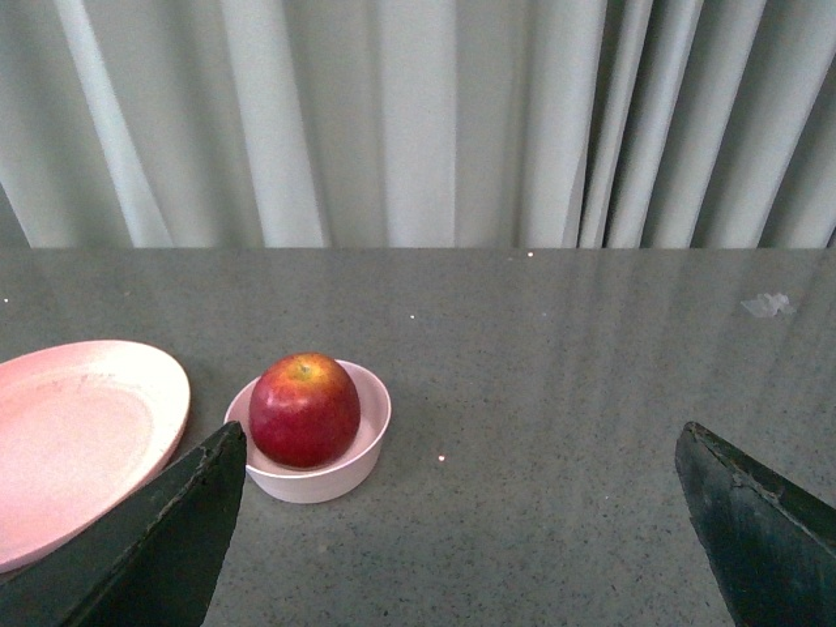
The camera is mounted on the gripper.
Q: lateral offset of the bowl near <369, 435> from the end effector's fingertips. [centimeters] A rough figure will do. Close to 5 cm left.
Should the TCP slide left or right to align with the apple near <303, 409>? I'm going with left.
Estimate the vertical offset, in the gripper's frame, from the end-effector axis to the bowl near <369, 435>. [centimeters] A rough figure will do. Go 21 cm down.
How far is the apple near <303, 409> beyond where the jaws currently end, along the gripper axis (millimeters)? 191 mm more.
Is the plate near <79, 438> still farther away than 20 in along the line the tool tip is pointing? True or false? false
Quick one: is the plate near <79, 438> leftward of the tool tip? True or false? true
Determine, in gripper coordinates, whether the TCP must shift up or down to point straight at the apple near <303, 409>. Move the gripper down.
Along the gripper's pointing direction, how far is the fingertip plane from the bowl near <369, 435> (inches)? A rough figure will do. Around 9 in forward.
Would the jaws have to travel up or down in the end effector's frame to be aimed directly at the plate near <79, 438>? Go down.
